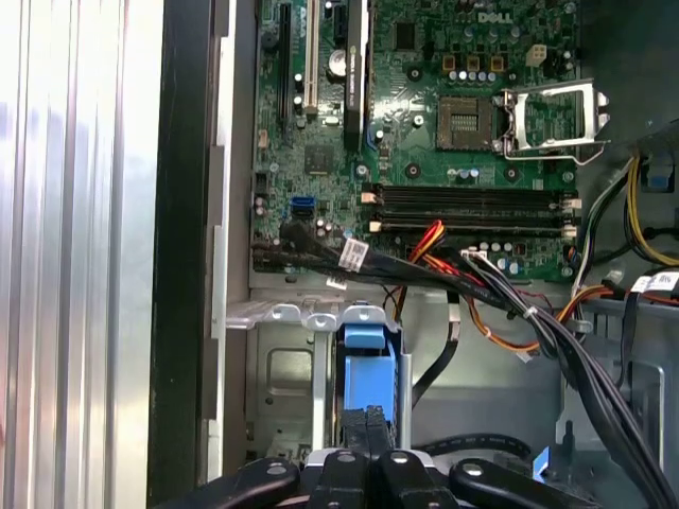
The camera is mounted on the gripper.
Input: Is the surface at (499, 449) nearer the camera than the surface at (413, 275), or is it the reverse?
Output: the surface at (499, 449)
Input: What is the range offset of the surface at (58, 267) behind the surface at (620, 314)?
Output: 7.2 cm
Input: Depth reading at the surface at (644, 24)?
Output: 26.0 cm
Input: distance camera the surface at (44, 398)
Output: 33.2 cm
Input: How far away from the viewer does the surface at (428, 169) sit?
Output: 31.8 cm
